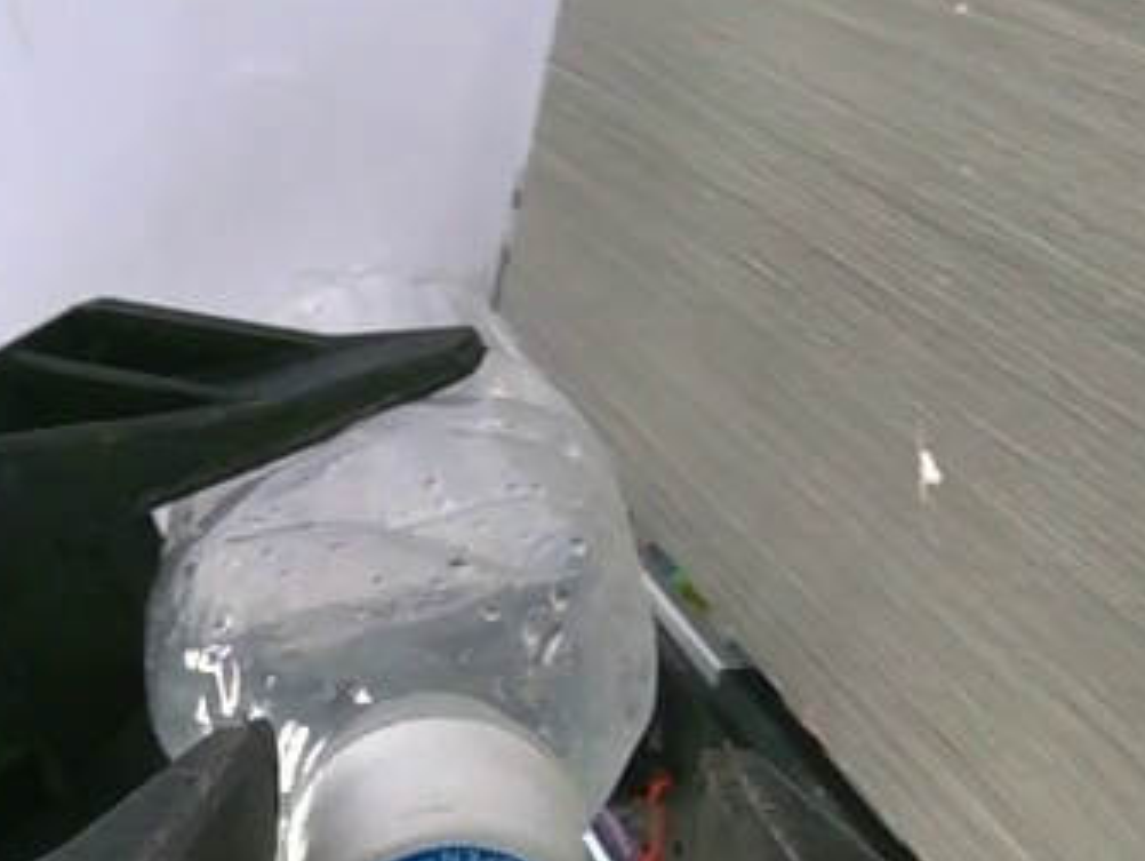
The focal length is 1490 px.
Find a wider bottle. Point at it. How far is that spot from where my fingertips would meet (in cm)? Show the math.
Where the fingertips would meet: at (478, 766), depth ≈ 14.9 cm
Wider bottle: at (395, 608), depth ≈ 18.8 cm
Ahead = object depth − fingertip depth = 18.8 − 14.9 = 3.9 cm
Right of the fingertips ≈ -1.1 cm
Down from the fingertips ≈ -1.5 cm
Total distance = √(ahead² + right² + down²) = √(3.9² + (-1.1)² + (-1.5)²) = 4.3 cm
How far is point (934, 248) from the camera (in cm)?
42.2
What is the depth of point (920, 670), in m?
0.430
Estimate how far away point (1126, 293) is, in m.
0.357
